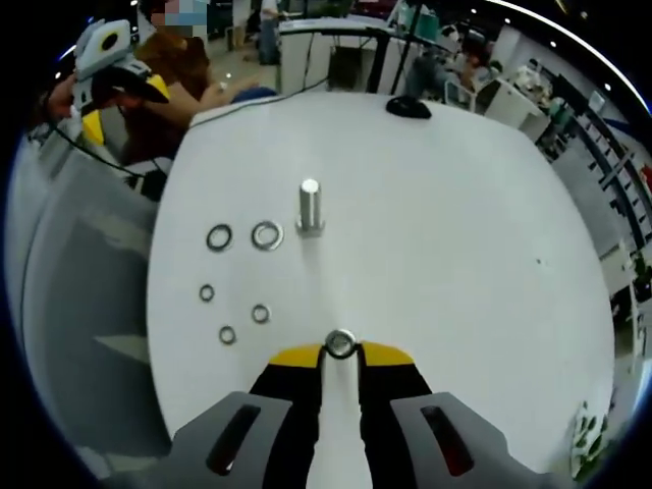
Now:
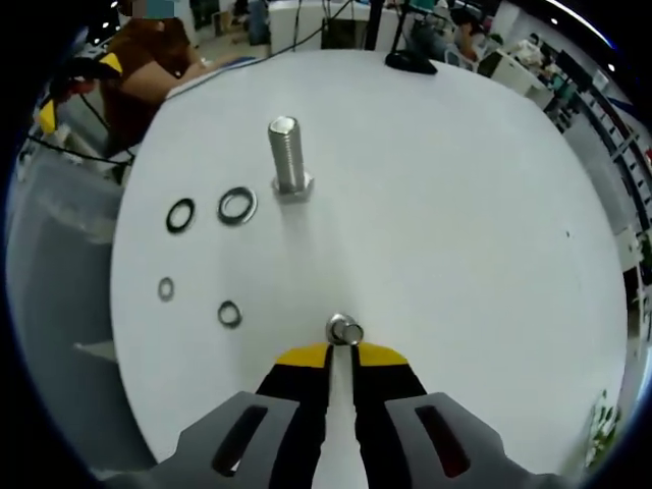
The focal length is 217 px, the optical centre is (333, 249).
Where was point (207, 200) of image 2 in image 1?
[241, 228]
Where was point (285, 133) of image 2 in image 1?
[311, 193]
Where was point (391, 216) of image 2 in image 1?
[381, 250]
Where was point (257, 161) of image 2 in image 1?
[282, 200]
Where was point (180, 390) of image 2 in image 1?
[212, 374]
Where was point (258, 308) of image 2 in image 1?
[283, 311]
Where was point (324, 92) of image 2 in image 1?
[335, 139]
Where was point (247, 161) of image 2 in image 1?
[273, 199]
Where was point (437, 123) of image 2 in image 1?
[426, 170]
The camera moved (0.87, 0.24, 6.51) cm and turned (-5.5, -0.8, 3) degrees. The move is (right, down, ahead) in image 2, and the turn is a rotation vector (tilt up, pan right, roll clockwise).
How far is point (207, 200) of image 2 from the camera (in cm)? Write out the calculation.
In image 1: (241, 228)
Lens distortion: too large to triangulate
Depth by eye ≈ 16.3 cm
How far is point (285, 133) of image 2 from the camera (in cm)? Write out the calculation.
In image 1: (311, 193)
Lens distortion: too large to triangulate
Depth by eye ≈ 10.7 cm
